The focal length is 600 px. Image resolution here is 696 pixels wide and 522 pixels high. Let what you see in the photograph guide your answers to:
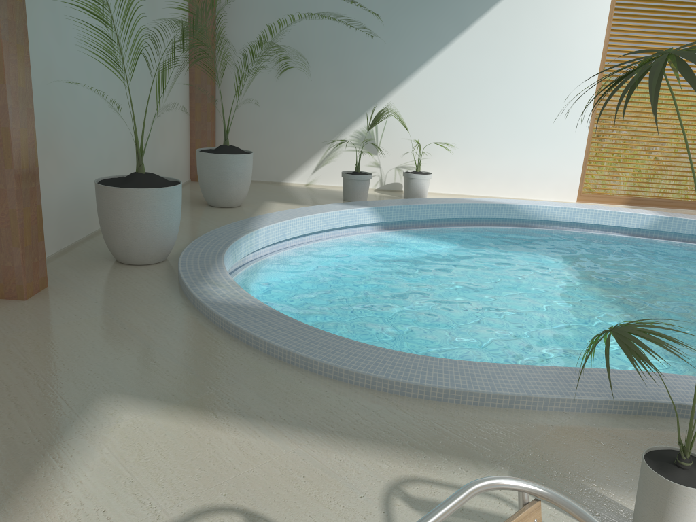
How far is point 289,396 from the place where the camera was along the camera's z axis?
297 cm

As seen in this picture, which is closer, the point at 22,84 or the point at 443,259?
the point at 22,84

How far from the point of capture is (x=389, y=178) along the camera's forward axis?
897 cm

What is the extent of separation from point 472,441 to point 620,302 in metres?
3.46

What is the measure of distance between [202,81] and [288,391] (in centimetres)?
640

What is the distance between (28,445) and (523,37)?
799 cm

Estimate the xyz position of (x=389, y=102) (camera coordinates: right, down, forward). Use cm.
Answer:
(60, -228, 866)

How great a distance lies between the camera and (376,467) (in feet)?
8.08

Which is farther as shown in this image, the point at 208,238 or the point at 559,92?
the point at 559,92

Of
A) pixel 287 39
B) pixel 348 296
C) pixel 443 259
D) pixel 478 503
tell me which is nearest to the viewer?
pixel 478 503

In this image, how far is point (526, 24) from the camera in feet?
27.3

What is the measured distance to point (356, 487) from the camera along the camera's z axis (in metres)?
2.33

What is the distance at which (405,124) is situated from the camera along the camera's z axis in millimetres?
8741

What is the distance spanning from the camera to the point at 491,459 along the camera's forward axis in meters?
2.57

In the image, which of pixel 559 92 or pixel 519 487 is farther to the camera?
pixel 559 92

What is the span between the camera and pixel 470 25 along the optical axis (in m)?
8.34

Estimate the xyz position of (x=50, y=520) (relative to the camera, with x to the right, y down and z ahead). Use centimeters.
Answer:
(-102, 89, 206)

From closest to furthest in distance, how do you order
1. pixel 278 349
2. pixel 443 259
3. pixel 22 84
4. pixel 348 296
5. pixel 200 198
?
pixel 278 349 < pixel 22 84 < pixel 348 296 < pixel 443 259 < pixel 200 198

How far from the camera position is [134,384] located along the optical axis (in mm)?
2989

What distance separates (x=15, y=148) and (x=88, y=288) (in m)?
1.06

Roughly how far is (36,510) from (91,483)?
0.20m

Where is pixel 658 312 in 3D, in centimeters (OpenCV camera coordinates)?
(274, 45, 532)

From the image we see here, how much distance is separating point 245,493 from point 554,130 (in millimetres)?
7784
